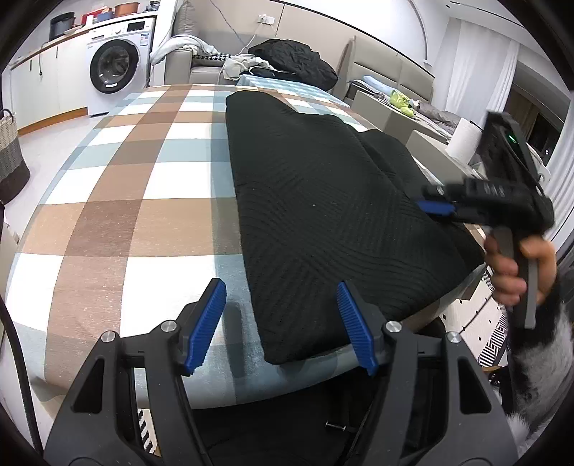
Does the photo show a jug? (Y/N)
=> N
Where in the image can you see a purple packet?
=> I can't spot any purple packet.
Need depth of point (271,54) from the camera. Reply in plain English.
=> From the look of it, point (271,54) is 138.0cm from the camera.
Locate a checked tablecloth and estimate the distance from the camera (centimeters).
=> (126,215), 16.5cm
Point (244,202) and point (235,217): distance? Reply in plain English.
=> Straight-line distance, point (244,202) to point (235,217): 3.1cm.
